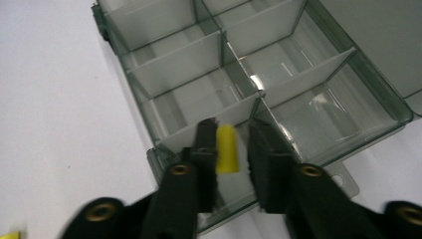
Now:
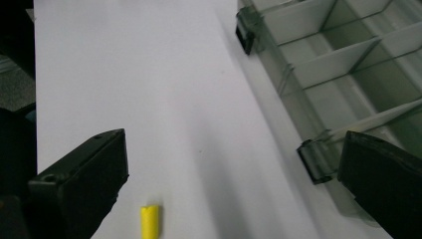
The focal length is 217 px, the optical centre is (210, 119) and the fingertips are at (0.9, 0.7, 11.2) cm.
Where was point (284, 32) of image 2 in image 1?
[150, 27]
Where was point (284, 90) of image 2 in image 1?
[139, 98]
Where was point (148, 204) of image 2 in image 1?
[9, 231]
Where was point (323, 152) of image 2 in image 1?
[158, 161]
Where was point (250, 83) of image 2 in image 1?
[122, 86]
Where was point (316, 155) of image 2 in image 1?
[153, 163]
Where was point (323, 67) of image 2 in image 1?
[183, 63]
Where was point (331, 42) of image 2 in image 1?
[206, 33]
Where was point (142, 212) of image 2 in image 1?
out of view
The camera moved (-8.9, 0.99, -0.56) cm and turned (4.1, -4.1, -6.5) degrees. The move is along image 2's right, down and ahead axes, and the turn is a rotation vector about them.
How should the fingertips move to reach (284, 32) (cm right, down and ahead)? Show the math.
Match in image 1: (150, 27)
Lens distortion: small
With the camera's turn undone = (150, 27) rotated by (-4.1, 4.1, 6.5) degrees = (177, 41)
Shift in x = 177 - 284 = -107 px
Pixels from centre = 177 - 210 = -33 px
Depth = (focal length * move right - pixels from centre * move ahead) / shift = (217 * (-8.9) - (-33) * (-0.56)) / (-107) = (-1931.3 - 18.48) / (-107) = -1949.78 / (-107) = 18.2 cm
Right of the camera = (x - centre x) * depth / focal length = (284 - 210) * 18.2 / 217 = 6.2 cm
Down from the camera = (y - centre y) * depth / focal length = (32 - 119) * 18.2 / 217 = -7.3 cm
From the fingertips = (right, down, depth) - fingertips = (6.2, -7.3, 18.2) - (0.9, 0.7, 11.2) = (5.3, -8.0, 7.0) cm
Between the fingers? no
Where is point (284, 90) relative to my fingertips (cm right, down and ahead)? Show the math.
Match in image 1: (139, 98)
Lens distortion: small
With the camera's turn undone = (139, 98) rotated by (-4.1, 4.1, 6.5) degrees = (158, 107)
Shift in x = 158 - 284 = -126 px
Pixels from centre = 158 - 210 = -52 px
Depth = (focal length * move right - pixels from centre * move ahead) / shift = (217 * (-8.9) - (-52) * (-0.56)) / (-126) = (-1931.3 - 29.12) / (-126) = -1960.42 / (-126) = 15.6 cm
Right of the camera = (x - centre x) * depth / focal length = (284 - 210) * 15.6 / 217 = 5.3 cm
Down from the camera = (y - centre y) * depth / focal length = (90 - 119) * 15.6 / 217 = -2.1 cm
From the fingertips = (right, down, depth) - fingertips = (5.3, -2.1, 15.6) - (0.9, 0.7, 11.2) = (4.4, -2.8, 4.4) cm
Between the fingers? no
